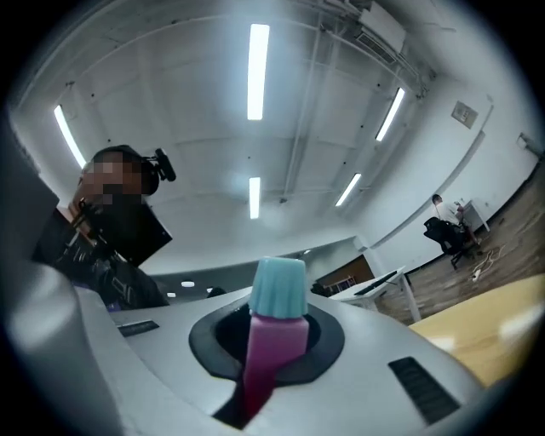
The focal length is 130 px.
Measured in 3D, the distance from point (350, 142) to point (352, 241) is 4.6 m.
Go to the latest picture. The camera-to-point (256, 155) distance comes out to 3.3 m.
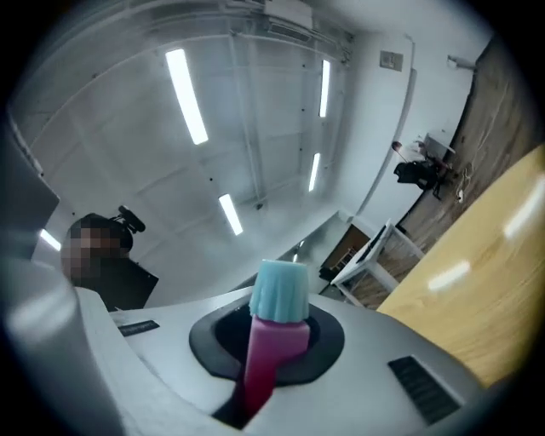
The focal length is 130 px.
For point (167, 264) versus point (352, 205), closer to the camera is point (167, 264).
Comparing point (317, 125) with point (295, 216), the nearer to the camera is point (317, 125).
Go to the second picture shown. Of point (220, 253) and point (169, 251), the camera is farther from point (220, 253).
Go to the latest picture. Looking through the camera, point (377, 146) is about 3.3 m away.
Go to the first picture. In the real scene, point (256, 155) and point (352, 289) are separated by 3.5 m, point to point.
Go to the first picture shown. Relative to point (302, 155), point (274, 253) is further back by 1.3 m.
